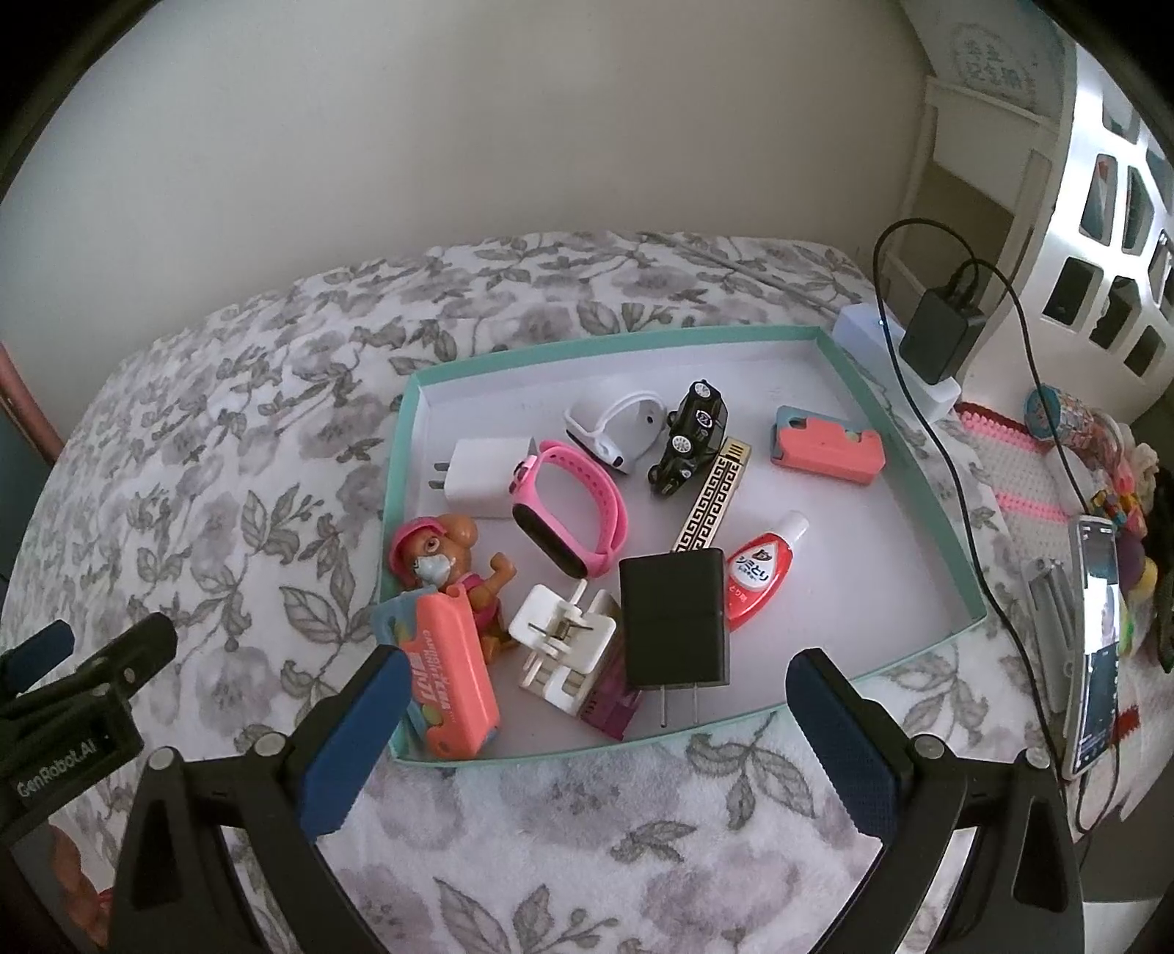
> If the black adapter were slid straight up to the top edge of the photo, would it still be in the right half?
Yes.
> Which sits closer to the frame's right border: the black charger at pixel (672, 624) or the black adapter?
The black adapter.
> Would it be a mistake to describe the white charger at pixel (483, 478) as being to the right of the black toy car in this photo?
Yes.
> If the white charger at pixel (483, 478) shifted slightly left in the frame, would the horizontal distance between the white charger at pixel (483, 478) and the black toy car shrink?
No.
> Taking error as where the robot ended minus where it should be, in image x increasing rightward: if it should be at the white folding plug but ended at the red tube, is the error negative or positive?
Positive.
> If the red tube should be pushed away from the white folding plug, do the fingers go on its right or left side in the camera image?
Left.
